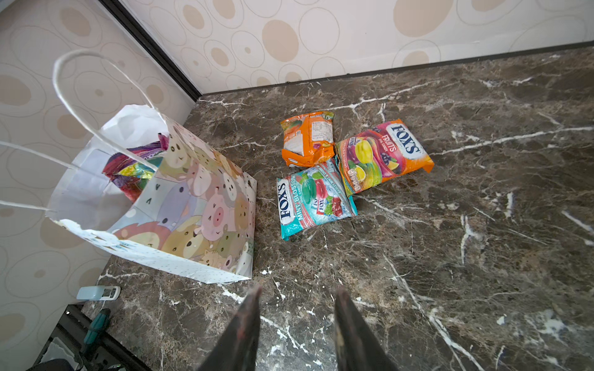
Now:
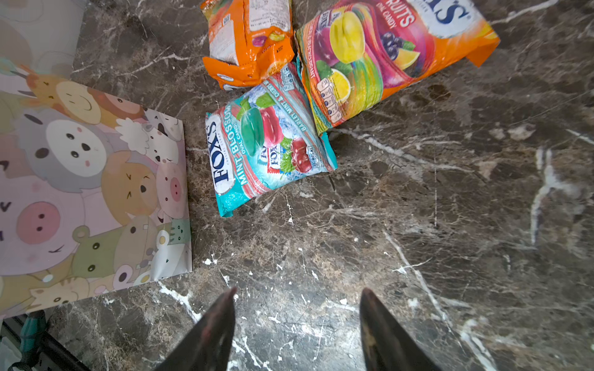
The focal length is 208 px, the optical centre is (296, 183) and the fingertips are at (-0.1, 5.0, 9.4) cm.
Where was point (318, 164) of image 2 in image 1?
[347, 211]
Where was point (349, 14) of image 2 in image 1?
[365, 141]
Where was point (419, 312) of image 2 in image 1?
[405, 304]
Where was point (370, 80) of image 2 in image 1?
[375, 173]
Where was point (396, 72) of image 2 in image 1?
[388, 170]
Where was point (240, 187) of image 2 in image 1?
[297, 221]
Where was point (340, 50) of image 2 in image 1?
[360, 157]
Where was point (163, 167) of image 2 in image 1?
[250, 205]
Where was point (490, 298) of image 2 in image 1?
[444, 295]
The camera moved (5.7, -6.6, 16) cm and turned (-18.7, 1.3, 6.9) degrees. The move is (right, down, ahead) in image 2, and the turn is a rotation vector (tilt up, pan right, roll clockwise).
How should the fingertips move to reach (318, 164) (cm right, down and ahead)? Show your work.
Match in image 1: (347, 211)
Lens distortion: small, but non-square pixels can throw off triangulation
Depth by eye ≈ 20.0 cm
Right of the camera = (x − centre x) × depth ÷ focal length = (318 − 296) × 20.0 ÷ 208 = 2.1 cm
Down from the camera = (y − centre y) × depth ÷ focal length = (164 − 183) × 20.0 ÷ 208 = -1.8 cm
From the fingertips = (right, down, depth) − fingertips = (2.1, -1.8, 20.0) − (-0.1, 5.0, 9.4) = (2.2, -6.8, 10.6) cm
Would the fingertips close on that exact spot? no
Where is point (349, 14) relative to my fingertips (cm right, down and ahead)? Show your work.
Match in image 1: (365, 141)
Lens distortion: small, but non-square pixels can throw off triangulation
Depth by eye ≈ 19.7 cm
Right of the camera ≈ 5.0 cm
Down from the camera ≈ -15.1 cm
From the fingertips = (right, down, depth) − fingertips = (5.0, -15.1, 19.7) − (-0.1, 5.0, 9.4) = (5.1, -20.1, 10.3) cm
Would the fingertips close on that exact spot? no
